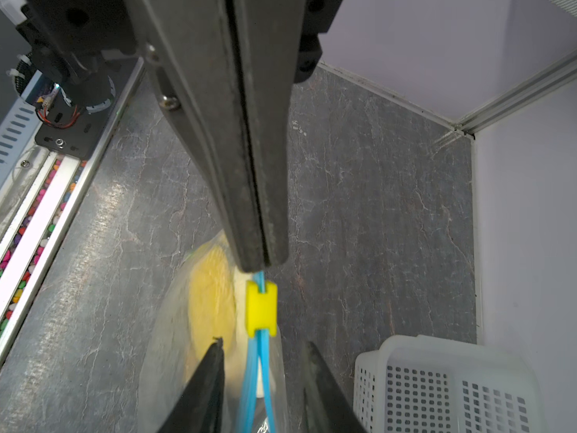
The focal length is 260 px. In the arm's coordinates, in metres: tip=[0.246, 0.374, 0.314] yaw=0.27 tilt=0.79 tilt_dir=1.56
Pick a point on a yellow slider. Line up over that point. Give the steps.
Yellow slider: pixel (260, 308)
Spot straight below the gripper: (258, 357)
Error right in the picture: about -0.005 m
Error up in the picture: about 0.017 m
Picture right, in the arm's axes = (cos(yaw), sin(yaw)) = (cos(0.27), sin(0.27)) = (0.964, 0.267)
Picture up, in the arm's axes = (-sin(yaw), cos(yaw)) = (-0.267, 0.964)
Move = error right * picture right + error up * picture up = -0.005 * (0.964, 0.267) + 0.017 * (-0.267, 0.964) = (-0.009, 0.015) m
New position = tip + move = (0.246, 0.374) + (-0.009, 0.015) = (0.237, 0.389) m
Distance to move = sqrt((-0.009)^2 + 0.015^2) = 0.017 m
Lined up to begin with (within 0.02 m)? 0.017 < 0.02, so yes
